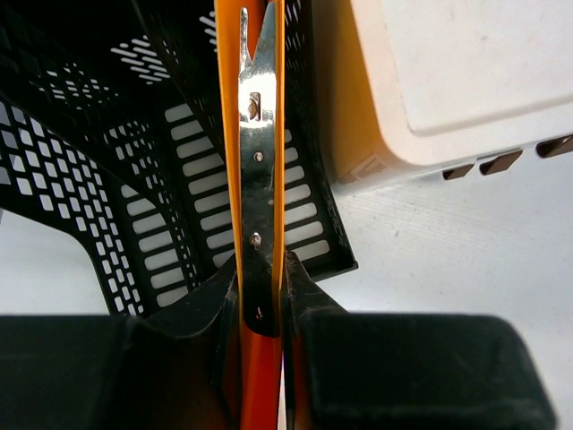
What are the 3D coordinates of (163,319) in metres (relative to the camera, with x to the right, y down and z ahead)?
(-0.025, 0.022, 0.076)

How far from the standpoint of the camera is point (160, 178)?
0.381m

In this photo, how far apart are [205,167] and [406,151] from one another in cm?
29.7

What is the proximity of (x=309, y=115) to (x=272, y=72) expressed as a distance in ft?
0.697

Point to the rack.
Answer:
[108,179]

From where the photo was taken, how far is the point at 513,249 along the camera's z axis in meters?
0.425

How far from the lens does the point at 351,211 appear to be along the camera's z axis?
43.1 cm

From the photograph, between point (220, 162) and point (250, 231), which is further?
point (220, 162)

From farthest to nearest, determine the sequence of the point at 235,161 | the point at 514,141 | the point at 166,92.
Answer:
the point at 166,92 > the point at 514,141 > the point at 235,161

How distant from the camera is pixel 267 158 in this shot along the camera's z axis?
0.105 m

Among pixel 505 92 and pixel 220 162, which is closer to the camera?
pixel 505 92

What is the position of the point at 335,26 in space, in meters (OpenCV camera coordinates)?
(0.033, -0.115, 0.208)

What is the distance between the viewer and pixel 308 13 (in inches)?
8.42

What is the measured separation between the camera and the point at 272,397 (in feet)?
0.358

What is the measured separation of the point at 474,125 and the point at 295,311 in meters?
0.159

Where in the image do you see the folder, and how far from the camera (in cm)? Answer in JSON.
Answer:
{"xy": [258, 376], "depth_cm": 10.8}

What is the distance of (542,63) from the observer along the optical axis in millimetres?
185

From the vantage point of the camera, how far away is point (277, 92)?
0.339 feet

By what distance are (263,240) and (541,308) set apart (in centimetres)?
46.3
